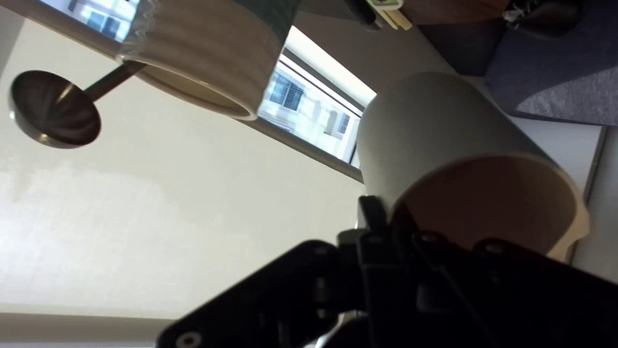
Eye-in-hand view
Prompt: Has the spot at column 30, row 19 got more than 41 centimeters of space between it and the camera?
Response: yep

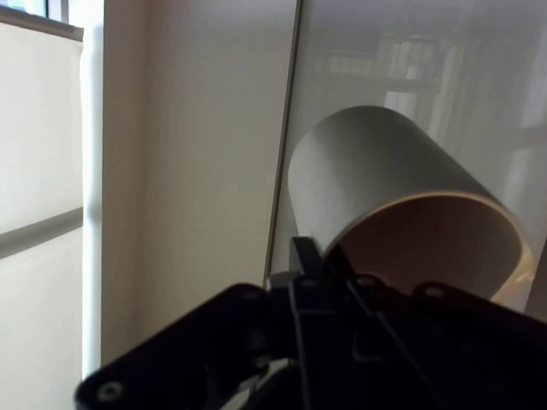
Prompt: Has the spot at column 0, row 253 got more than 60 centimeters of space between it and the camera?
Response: yep

